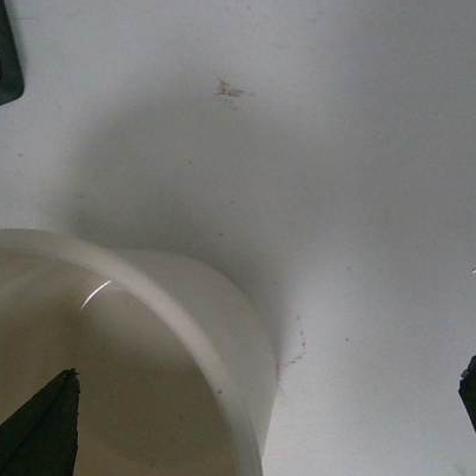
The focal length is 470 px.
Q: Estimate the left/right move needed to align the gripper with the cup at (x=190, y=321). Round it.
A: Left 1 cm
